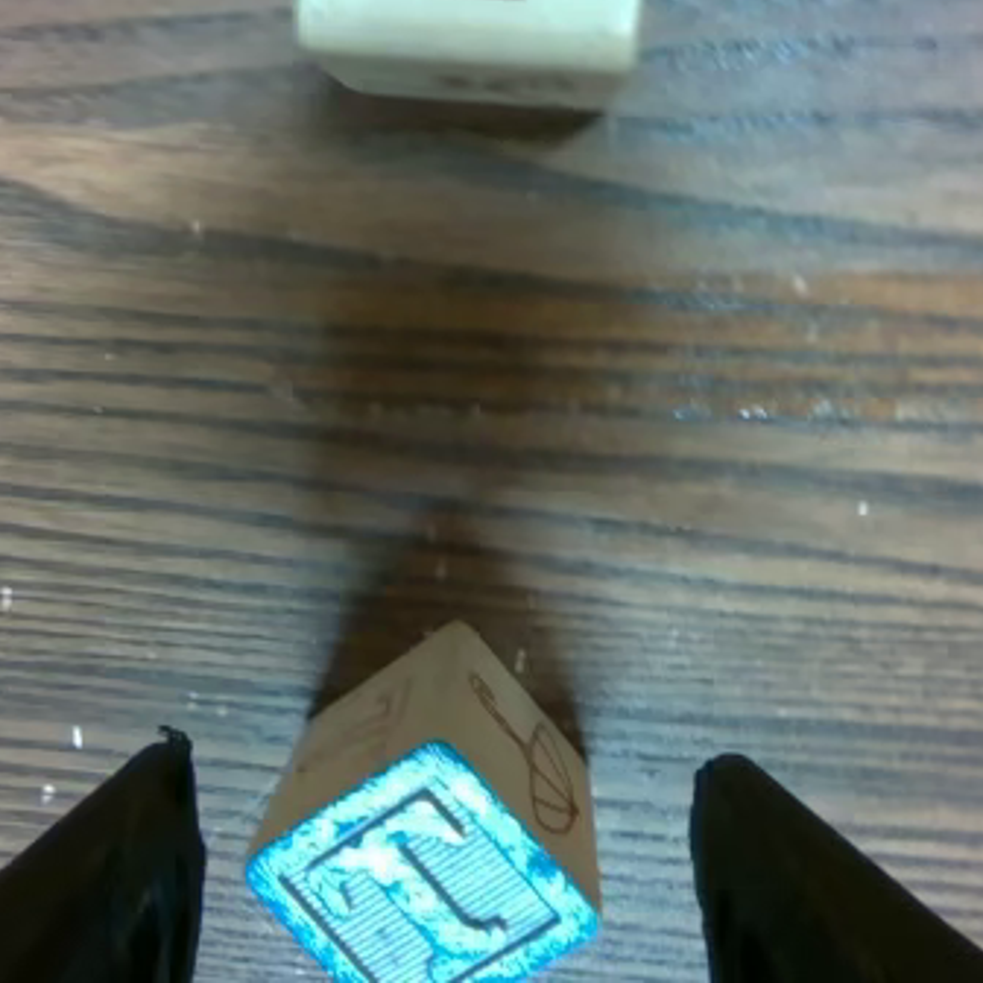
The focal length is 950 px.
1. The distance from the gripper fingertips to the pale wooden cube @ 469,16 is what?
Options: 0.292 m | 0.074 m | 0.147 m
0.074 m
